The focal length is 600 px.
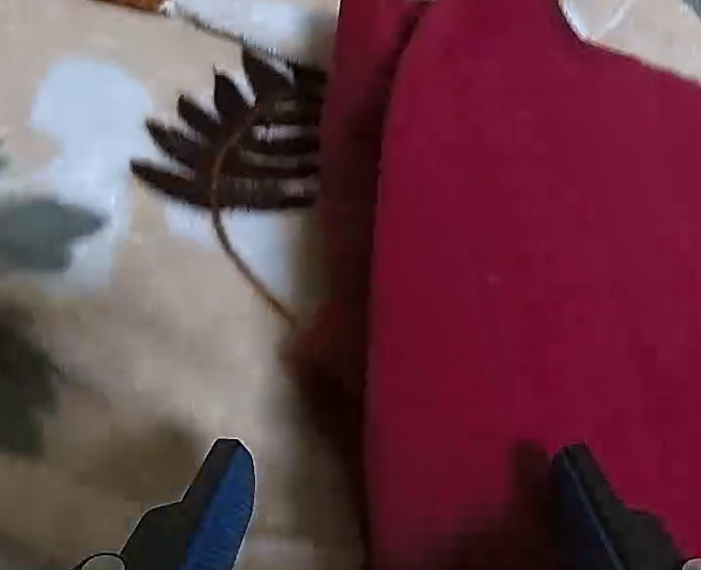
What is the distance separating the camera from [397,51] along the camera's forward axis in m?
0.183

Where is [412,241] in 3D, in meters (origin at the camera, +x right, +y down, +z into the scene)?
(0.015, -0.011, 0.149)

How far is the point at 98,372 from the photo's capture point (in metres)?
0.143

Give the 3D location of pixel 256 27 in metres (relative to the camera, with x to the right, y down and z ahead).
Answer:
(-0.038, -0.100, 0.218)

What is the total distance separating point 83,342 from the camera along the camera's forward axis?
145 mm

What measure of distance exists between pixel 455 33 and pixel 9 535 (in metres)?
0.193

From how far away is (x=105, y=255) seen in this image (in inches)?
6.29

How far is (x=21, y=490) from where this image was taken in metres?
0.115

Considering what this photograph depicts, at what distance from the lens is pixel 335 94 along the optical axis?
0.600 ft

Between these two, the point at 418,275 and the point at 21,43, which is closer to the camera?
the point at 418,275

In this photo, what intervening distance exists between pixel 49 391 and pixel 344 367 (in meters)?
0.076

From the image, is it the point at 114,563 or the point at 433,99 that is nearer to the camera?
the point at 114,563

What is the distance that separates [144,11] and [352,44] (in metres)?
0.094

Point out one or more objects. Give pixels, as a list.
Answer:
- dark red garment (652, 298)

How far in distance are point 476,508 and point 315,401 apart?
5.3 centimetres

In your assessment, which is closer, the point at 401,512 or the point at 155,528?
the point at 155,528

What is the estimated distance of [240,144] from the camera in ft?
0.641

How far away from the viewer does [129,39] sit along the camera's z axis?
0.675 feet
